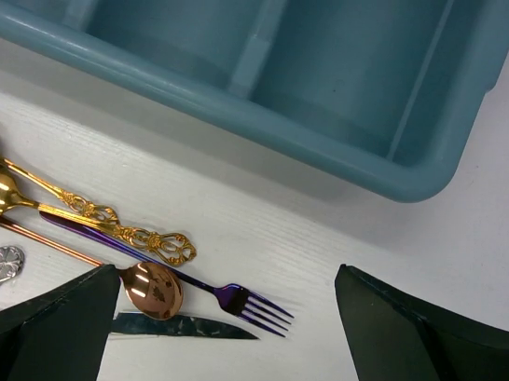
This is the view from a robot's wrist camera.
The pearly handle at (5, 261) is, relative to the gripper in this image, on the left.
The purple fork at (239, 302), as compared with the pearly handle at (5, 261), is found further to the right in the image.
